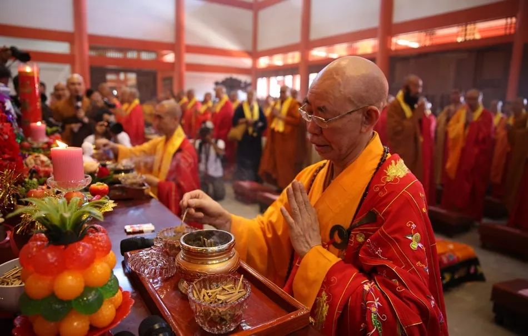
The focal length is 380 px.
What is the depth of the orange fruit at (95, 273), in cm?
67.3
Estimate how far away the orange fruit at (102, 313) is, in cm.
70.4
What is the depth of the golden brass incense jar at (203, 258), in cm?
97.9
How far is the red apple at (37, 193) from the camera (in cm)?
124.0
